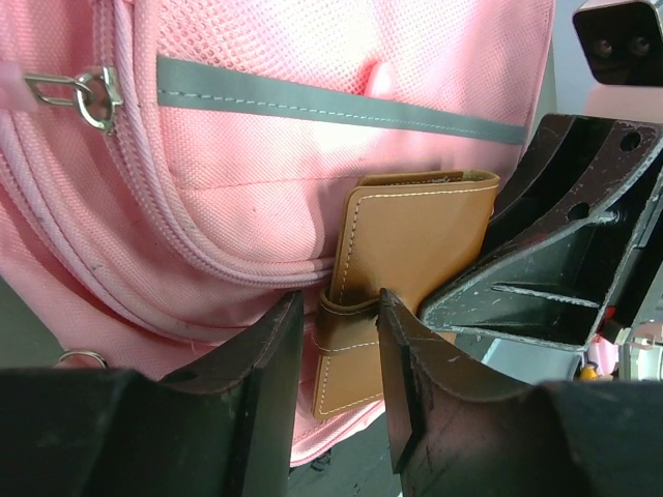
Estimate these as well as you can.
Comparing pixel x=42, y=96 and pixel x=489, y=146, the smaller distance from the camera belongs to pixel x=42, y=96.
Comparing pixel x=499, y=103 and pixel x=12, y=250, the smaller distance from the camera belongs to pixel x=12, y=250.
Comparing pixel x=160, y=212 and pixel x=419, y=199, the smaller distance from the camera belongs to pixel x=160, y=212.
The distance of pixel x=160, y=212 from pixel x=12, y=250 is about 1.5 inches.
The distance between the lens and pixel x=75, y=54 is 3.8 inches.
Pixel x=42, y=96 lies at a distance from pixel x=489, y=146 of about 7.5 inches.
